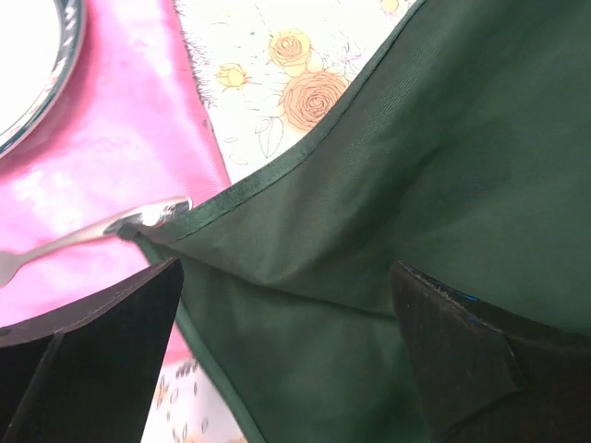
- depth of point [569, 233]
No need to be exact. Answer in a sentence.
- The depth is 17 centimetres.
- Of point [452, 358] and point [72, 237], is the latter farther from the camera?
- Yes
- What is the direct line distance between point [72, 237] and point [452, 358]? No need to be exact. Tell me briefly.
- Around 20 centimetres.
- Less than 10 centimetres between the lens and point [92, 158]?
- No
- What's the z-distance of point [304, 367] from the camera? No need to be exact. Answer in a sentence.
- Its depth is about 18 centimetres.
